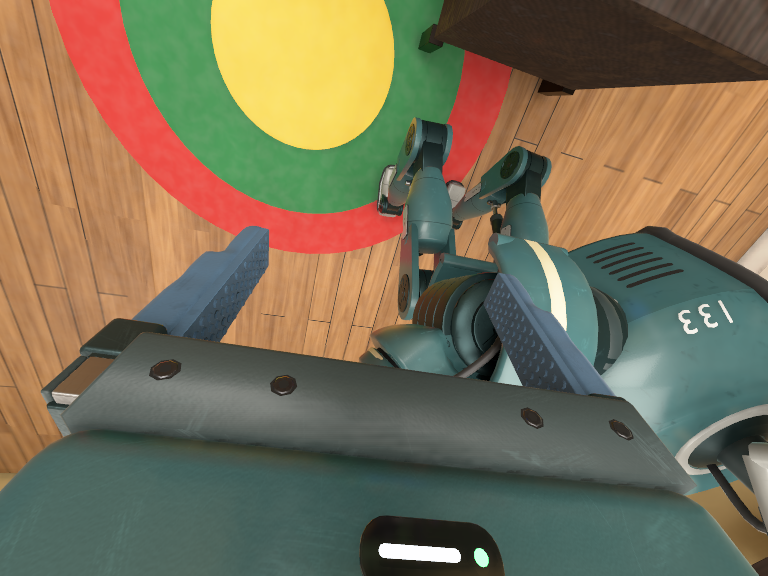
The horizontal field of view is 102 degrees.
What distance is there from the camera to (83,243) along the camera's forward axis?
47.41 inches

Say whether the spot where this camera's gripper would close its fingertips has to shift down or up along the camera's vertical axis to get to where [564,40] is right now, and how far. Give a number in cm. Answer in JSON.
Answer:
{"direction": "up", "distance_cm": 50.0}

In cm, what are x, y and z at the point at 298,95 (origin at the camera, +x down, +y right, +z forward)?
(-64.4, -28.6, 103.3)

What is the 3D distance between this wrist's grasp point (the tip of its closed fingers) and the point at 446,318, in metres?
0.112

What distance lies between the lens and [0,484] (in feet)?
5.771

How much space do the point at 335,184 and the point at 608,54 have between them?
2.838 ft

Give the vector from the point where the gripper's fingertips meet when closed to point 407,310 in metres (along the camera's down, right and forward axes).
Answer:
(0.057, 0.049, 0.496)

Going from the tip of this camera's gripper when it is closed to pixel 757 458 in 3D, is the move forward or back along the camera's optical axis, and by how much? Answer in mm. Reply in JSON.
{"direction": "forward", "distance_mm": 42}

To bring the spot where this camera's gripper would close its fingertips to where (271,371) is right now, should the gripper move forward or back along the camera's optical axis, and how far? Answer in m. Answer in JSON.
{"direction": "back", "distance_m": 0.093}

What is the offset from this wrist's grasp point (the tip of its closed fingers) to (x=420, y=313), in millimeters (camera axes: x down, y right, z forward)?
(34, 35, 143)

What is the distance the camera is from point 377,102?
1072 mm

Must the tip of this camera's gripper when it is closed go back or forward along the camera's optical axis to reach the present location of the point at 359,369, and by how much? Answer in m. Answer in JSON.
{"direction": "back", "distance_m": 0.088}

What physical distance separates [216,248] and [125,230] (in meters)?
0.325

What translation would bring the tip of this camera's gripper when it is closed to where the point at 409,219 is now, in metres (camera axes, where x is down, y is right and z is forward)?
(-0.146, 0.058, 0.547)

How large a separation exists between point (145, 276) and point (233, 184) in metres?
0.579

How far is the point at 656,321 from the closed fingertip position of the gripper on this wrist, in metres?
0.262

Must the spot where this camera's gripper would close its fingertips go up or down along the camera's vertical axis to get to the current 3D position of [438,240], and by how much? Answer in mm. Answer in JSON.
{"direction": "up", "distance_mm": 96}

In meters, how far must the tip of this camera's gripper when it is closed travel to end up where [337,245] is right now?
1.213

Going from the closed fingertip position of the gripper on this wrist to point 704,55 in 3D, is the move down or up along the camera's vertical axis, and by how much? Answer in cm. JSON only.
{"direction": "up", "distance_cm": 38.7}

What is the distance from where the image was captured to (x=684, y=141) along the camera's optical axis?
4.259 ft
